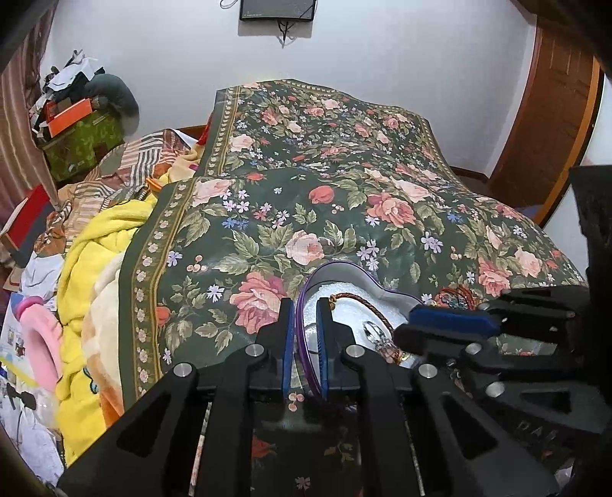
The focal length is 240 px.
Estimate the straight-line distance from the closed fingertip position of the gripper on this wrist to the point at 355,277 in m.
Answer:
0.060

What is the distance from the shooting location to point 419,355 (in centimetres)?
10.6

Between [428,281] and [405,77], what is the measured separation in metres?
1.599

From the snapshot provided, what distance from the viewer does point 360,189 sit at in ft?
0.864

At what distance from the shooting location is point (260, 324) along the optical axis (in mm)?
167

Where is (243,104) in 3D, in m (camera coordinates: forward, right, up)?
(0.514, -0.167, 0.369)

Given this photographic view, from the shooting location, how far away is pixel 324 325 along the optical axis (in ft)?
0.327

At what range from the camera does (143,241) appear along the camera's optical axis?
210 millimetres

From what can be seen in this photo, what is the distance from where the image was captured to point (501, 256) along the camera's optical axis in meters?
0.239

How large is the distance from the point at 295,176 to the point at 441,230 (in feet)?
0.606

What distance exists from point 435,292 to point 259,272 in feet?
0.564

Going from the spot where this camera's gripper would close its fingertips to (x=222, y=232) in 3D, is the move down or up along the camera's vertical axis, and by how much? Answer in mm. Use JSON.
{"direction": "up", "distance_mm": 48}

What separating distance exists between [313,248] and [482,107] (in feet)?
7.052

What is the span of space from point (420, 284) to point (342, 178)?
0.152 metres

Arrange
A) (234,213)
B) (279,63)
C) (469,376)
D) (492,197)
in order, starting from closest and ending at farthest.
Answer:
(469,376), (234,213), (279,63), (492,197)

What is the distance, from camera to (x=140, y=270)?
18.4 cm

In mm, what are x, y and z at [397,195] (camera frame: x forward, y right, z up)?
(274, 113, 64)

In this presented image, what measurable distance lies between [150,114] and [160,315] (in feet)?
5.275

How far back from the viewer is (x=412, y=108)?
4.426ft

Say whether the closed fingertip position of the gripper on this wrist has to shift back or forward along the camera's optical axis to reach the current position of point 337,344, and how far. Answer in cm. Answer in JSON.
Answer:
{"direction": "back", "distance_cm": 4.3}

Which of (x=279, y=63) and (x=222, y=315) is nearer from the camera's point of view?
(x=222, y=315)

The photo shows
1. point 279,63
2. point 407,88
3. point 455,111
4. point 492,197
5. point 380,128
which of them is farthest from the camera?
point 492,197

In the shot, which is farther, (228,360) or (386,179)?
(386,179)

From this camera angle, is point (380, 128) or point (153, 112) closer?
point (380, 128)

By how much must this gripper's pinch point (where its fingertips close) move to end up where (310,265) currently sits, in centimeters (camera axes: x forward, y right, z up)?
(8.1, 0.3, 1.8)

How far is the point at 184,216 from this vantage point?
9.22 inches

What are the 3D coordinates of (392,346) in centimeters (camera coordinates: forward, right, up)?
(14.3, 5.8, -6.8)
